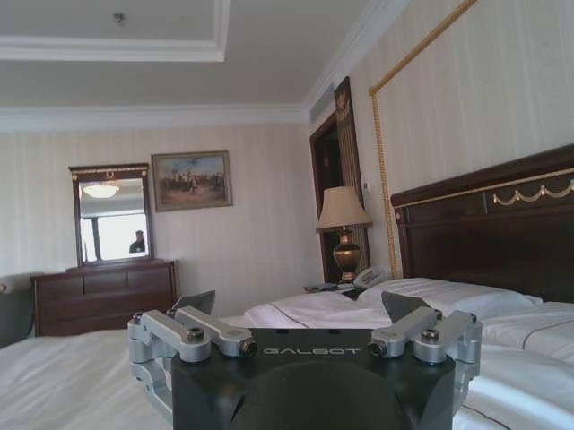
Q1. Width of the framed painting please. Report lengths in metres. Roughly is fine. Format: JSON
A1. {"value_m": 0.8}

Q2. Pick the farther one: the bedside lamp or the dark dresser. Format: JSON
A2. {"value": "dark dresser"}

